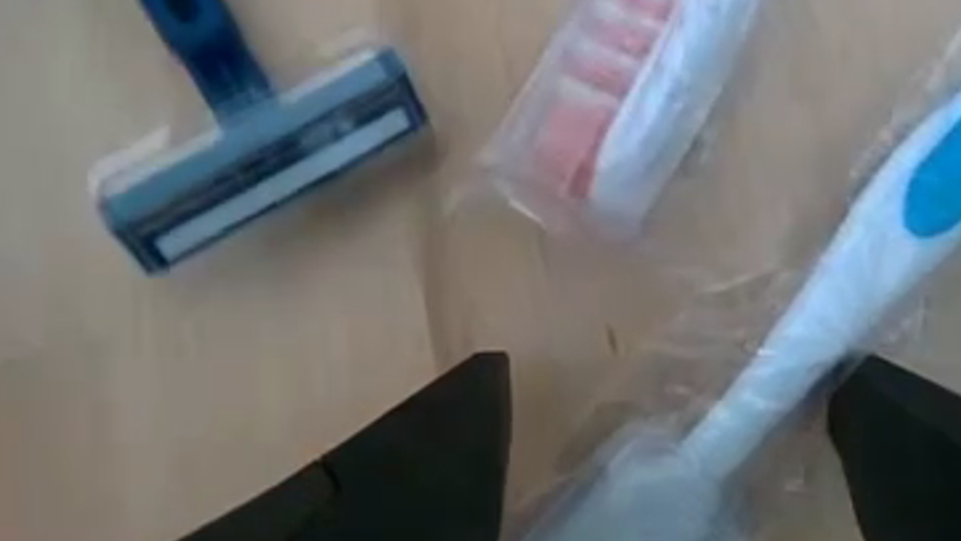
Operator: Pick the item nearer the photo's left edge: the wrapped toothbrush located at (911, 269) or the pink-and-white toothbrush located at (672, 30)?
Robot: The pink-and-white toothbrush
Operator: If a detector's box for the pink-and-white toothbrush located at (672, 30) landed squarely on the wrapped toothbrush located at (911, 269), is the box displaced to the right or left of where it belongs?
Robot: Right
